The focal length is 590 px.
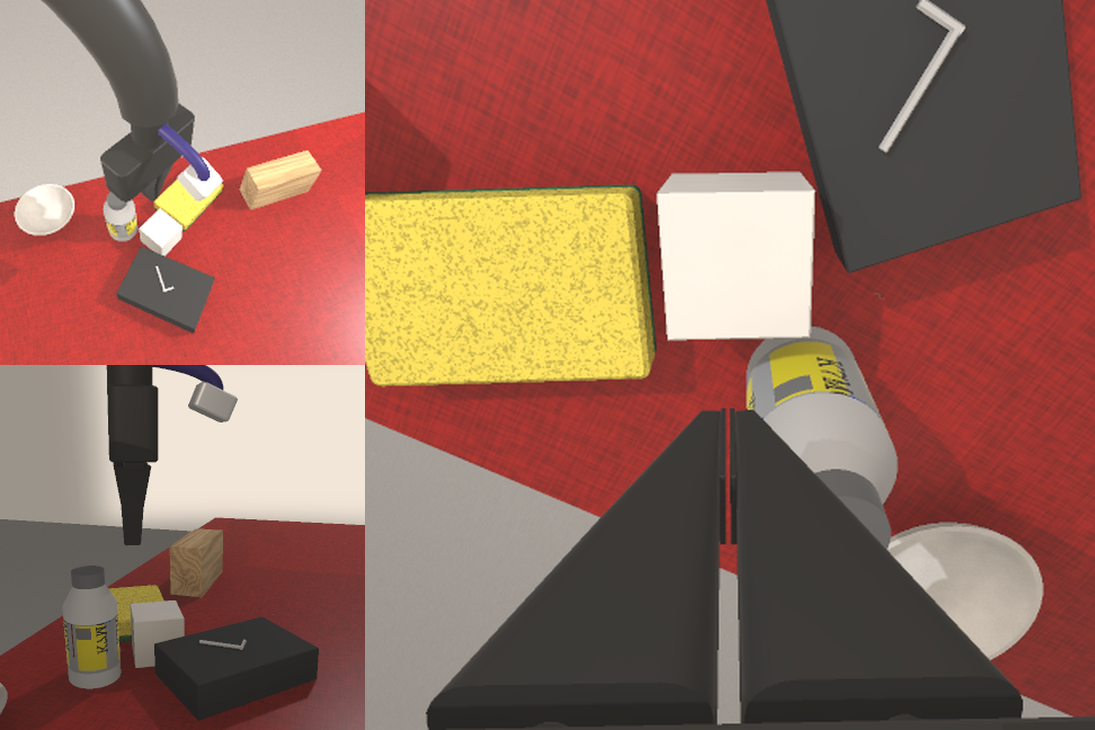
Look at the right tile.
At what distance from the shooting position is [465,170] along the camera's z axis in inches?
9.09

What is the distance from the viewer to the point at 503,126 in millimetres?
224

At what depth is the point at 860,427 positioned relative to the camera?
18.7 cm

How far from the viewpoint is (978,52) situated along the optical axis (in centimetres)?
18.2

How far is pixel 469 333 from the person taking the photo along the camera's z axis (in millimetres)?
231

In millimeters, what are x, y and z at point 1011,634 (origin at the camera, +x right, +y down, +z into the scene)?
(145, 139, 304)

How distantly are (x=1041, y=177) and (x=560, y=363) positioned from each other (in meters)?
0.188

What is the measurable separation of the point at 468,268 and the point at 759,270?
109 millimetres

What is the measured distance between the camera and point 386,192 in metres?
0.231

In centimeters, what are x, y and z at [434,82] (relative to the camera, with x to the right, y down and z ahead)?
(-10.8, -10.3, 21.8)

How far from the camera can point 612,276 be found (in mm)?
221

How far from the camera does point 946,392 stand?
0.885 feet

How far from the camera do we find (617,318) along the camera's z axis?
0.749ft

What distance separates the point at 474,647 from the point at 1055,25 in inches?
73.52

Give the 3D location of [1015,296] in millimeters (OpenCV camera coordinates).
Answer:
(123, -29, 250)
